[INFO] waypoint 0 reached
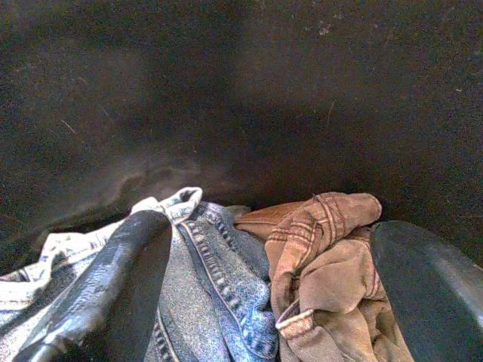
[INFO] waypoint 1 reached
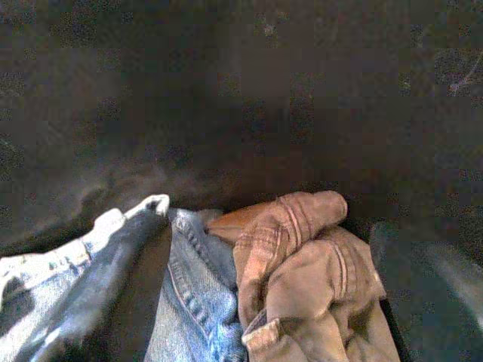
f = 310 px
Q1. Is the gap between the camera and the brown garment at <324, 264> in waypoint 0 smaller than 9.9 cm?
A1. Nope.

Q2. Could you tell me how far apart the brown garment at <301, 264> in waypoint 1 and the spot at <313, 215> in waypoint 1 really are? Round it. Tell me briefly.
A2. About 3 cm, straight-line.

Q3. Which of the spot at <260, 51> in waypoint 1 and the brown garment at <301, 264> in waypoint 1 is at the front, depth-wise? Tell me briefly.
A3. The spot at <260, 51> in waypoint 1 is in front.

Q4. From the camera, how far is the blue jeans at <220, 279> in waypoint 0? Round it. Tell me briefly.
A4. Looks like 19 cm.

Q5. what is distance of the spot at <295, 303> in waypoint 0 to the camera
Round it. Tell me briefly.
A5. Around 17 cm.

